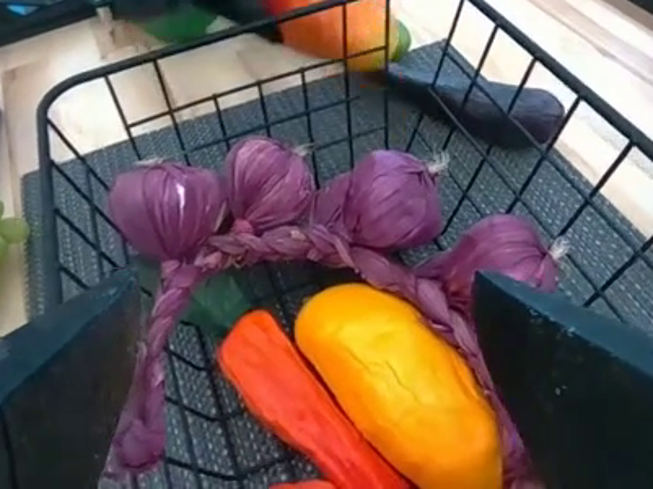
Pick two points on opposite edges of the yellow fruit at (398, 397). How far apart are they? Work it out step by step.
Real size ≈ 5.2 cm
Opposite edges: (357, 430), (456, 353)
Apparent size = √((456 - 357)² + (430 - 353)²) = 125 px
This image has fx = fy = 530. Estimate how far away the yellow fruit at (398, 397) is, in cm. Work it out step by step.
Distance from the camera = focal length · real size / apparent size = 530 · 5.2 / 125 = 22.0 cm
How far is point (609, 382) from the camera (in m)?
0.071
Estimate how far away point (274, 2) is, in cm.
36.8
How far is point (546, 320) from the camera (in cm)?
8.3
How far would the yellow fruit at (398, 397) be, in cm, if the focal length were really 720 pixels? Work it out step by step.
Distance from the camera = focal length · real size / apparent size = 720 · 5.2 / 125 = 30.0 cm
